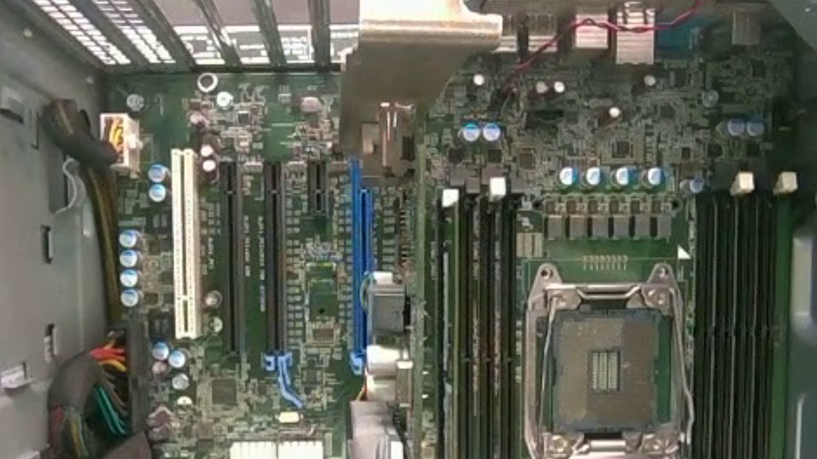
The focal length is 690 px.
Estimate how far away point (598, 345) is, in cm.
32.6
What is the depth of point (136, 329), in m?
0.312
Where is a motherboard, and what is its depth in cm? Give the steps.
Position in the image: (593, 280)
Edges: (127, 313), (784, 329)
Apparent size = √((784 − 127)² + (329 − 313)²) = 657 px
Real size ≈ 31.3 cm
Depth = focal length × real size ÷ apparent size = 690 × 31.3 ÷ 657 = 32.9 cm
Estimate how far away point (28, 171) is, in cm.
24.9
